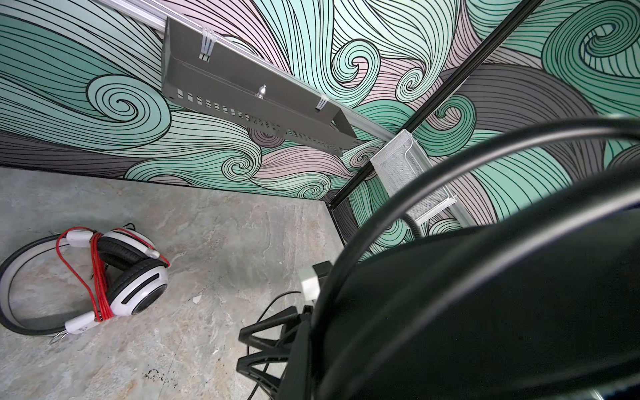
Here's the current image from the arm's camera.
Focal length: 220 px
Need depth of the spot at [299, 100] from the camera. A rough figure will do.
Close to 553 millimetres.

Would the spot at [84, 197] be more than 300 millimetres from the camera in this shot?
Yes

Where along the depth axis is the white headphones at pixel [132, 277], counting from the camera? A rough figure will do.
I'd estimate 386 millimetres.

Could you figure out which of the spot at [112, 136] and the spot at [232, 157] is farther away?
The spot at [232, 157], I'd say.

Range to the spot at [438, 111]? A rough figure will do.
About 744 millimetres from the camera.

Which is closer to where the photo was taken from, the spot at [500, 149] or the spot at [233, 158]?
The spot at [500, 149] is nearer the lens.

